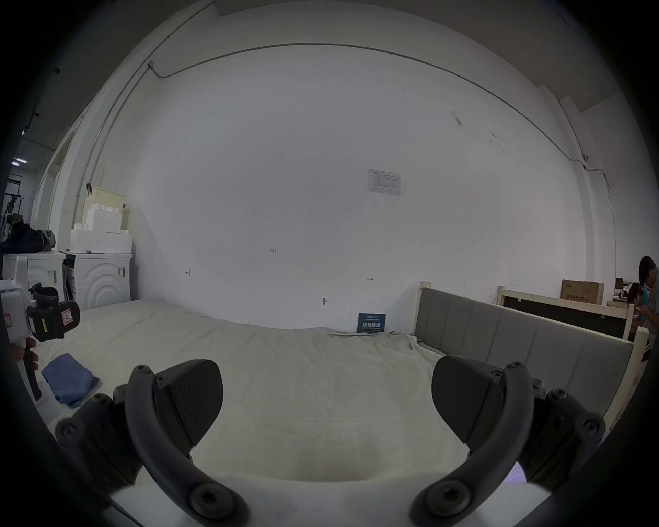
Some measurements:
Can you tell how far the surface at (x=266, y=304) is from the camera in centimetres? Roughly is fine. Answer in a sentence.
I'd estimate 116cm.
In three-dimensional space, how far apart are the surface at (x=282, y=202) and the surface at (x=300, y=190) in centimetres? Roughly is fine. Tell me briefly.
Close to 14cm.
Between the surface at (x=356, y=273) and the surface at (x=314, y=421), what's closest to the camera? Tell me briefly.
The surface at (x=314, y=421), I think.
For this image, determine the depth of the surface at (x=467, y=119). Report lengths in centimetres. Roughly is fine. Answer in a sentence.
The depth is 116cm.
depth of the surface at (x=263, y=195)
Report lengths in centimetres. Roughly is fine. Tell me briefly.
Maybe 116cm.
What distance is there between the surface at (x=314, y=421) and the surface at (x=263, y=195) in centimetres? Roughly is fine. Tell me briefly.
approx 120cm
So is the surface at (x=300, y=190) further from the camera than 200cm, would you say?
Nope.
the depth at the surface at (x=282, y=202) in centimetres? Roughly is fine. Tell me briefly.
116cm.
